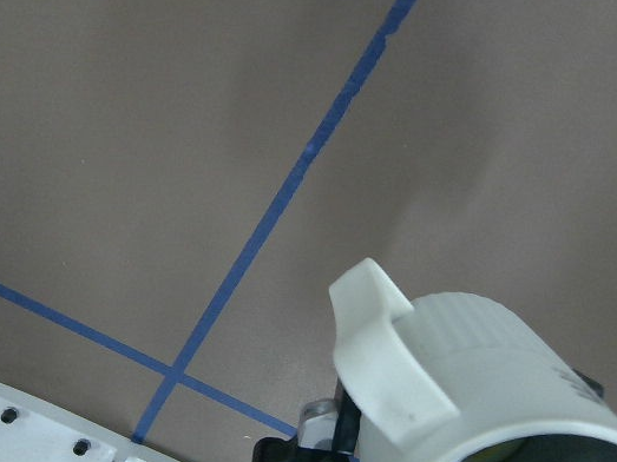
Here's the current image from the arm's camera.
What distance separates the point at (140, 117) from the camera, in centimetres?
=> 35.1 centimetres
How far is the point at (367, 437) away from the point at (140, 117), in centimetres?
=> 25.4 centimetres
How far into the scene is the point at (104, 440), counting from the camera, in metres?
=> 0.447 metres
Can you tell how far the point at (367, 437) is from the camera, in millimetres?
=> 178 millimetres
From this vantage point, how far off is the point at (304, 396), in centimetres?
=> 42.8 centimetres
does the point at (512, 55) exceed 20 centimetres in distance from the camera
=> yes
